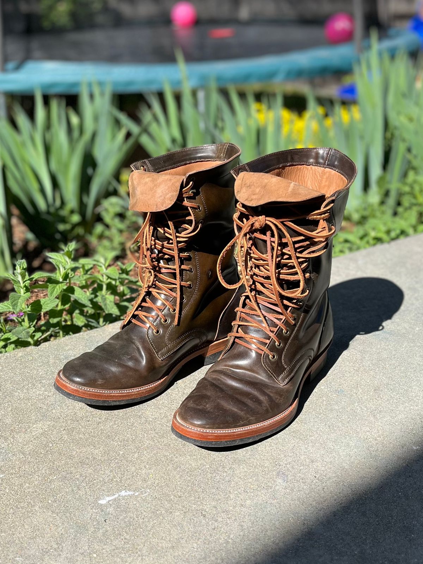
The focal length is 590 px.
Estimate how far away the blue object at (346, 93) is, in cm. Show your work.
Endpoints: (336, 92), (357, 92)
Physical size ≈ 20.4 cm
Size in pixels = 357 - 336 = 21 px
Distance from the camera = focal length × physical size / size in pixels = 590 × 20.4 / 21 = 573.1 cm
